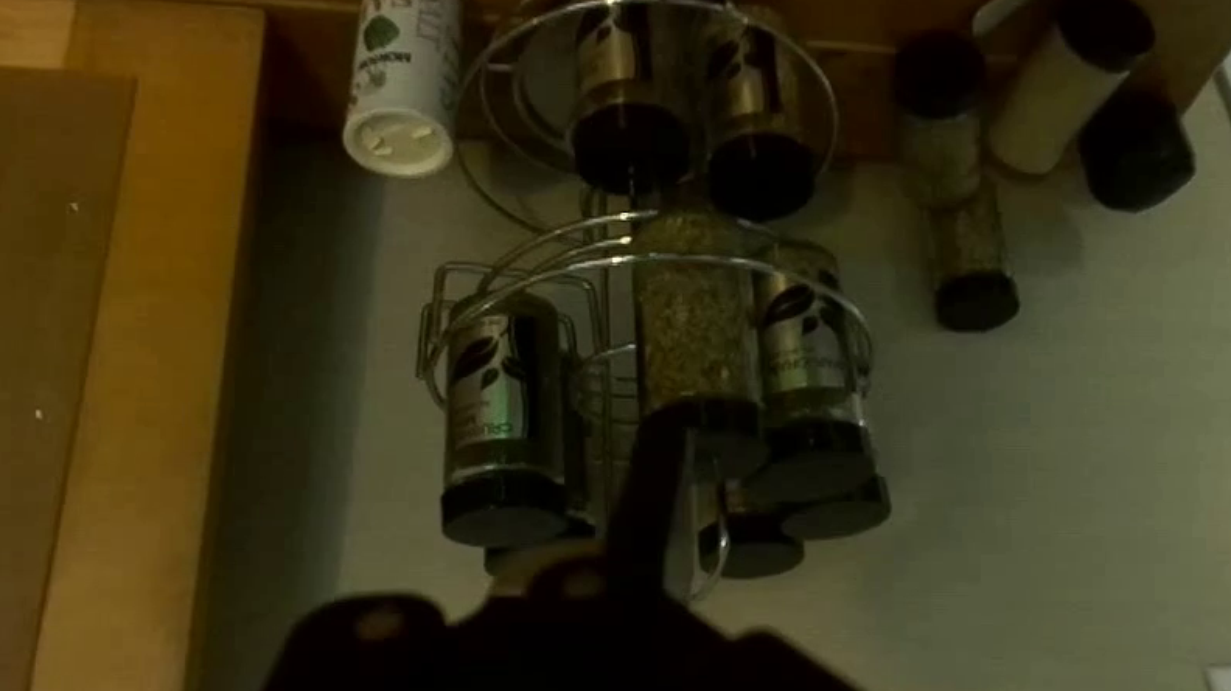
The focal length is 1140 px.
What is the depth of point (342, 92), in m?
0.536
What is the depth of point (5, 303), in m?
0.412
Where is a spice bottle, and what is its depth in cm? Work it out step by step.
Location: (757, 149)
Edges: (708, 115), (800, 111)
Size in the image = √((800 − 708)² + (115 − 111)²) = 92 px
Physical size ≈ 3.7 cm
Distance = focal length × physical size / size in the image = 1140 × 3.7 / 92 = 45.8 cm
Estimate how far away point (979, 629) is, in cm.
53.7
